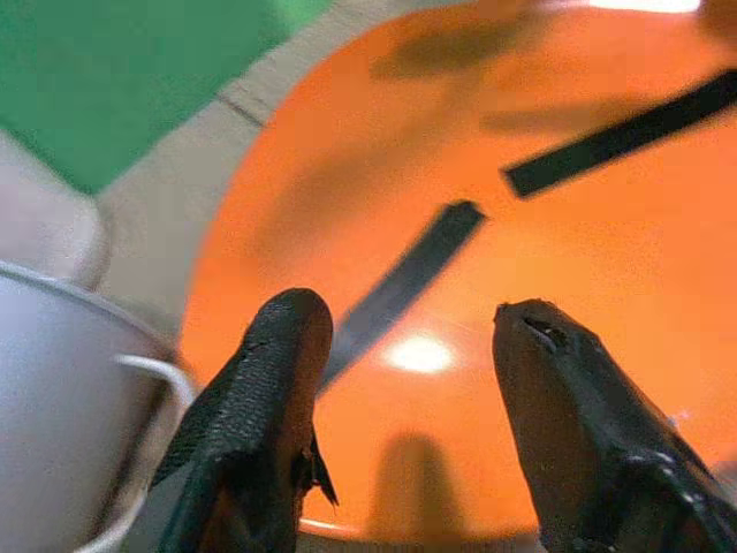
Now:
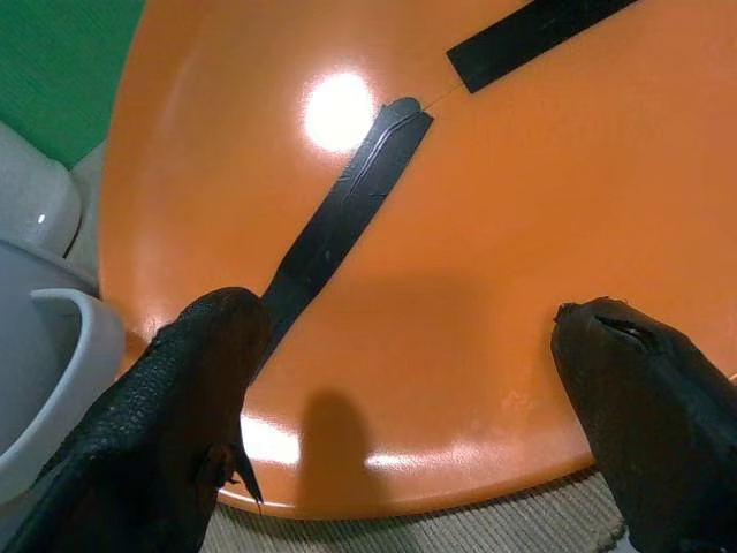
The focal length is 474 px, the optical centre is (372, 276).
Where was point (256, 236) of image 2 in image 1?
hidden
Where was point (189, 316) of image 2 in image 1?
on the gripper
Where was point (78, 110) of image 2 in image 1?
[107, 143]
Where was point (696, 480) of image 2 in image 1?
on the gripper
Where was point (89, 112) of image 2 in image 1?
[116, 145]
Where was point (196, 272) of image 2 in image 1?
hidden
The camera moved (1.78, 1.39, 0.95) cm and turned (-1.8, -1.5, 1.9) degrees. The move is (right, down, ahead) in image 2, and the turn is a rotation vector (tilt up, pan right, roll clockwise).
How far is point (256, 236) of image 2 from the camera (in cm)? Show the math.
In image 1: hidden, so can't triangulate
Estimated depth ≈ 15.2 cm
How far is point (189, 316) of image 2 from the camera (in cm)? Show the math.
In image 1: it moves with the camera, so can't triangulate
Estimated depth ≈ 8.0 cm
